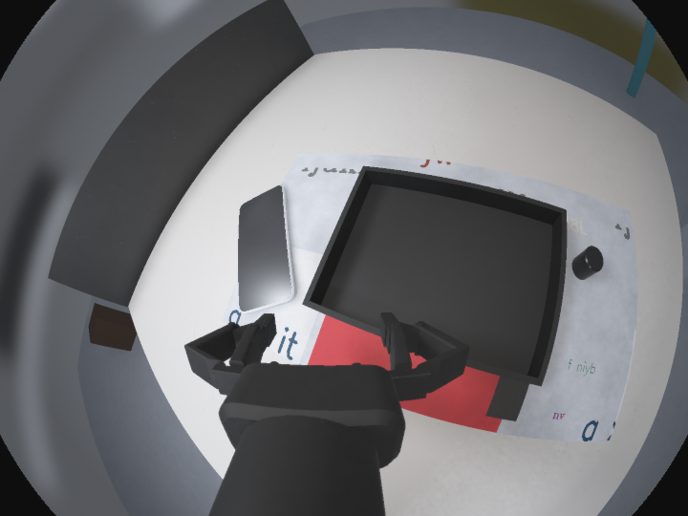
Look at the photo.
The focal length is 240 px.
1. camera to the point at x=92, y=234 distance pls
27.8 centimetres
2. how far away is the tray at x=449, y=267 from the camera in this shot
19.3 centimetres
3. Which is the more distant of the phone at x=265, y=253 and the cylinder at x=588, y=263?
The phone
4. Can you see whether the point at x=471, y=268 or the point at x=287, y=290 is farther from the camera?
The point at x=287, y=290
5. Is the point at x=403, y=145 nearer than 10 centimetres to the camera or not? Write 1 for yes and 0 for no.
0
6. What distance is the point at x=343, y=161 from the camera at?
28.2 centimetres
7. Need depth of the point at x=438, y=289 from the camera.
19.0 centimetres
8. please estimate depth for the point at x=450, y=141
24.2 centimetres
